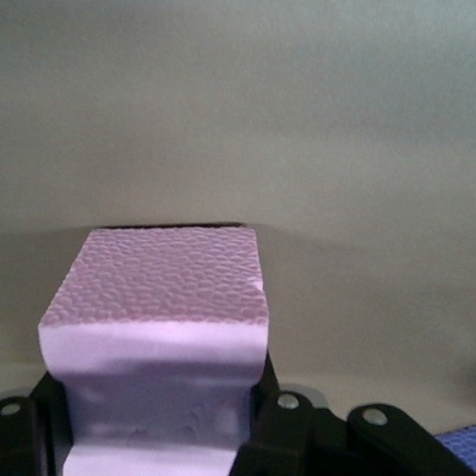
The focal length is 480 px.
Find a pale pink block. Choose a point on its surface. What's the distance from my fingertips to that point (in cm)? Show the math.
Where the fingertips would meet: pixel (166, 356), depth ≈ 16.4 cm
Pale pink block: pixel (154, 322), depth ≈ 11.8 cm
Ahead = object depth − fingertip depth = 11.8 − 16.4 = -4.6 cm
Right of the fingertips ≈ 0.0 cm
Down from the fingertips ≈ -2.5 cm
Total distance = √(ahead² + right² + down²) = √((-4.6)² + 0.0² + (-2.5)²) = 5.2 cm
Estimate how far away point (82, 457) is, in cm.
13.3
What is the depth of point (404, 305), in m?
0.193
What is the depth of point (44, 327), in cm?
11.9
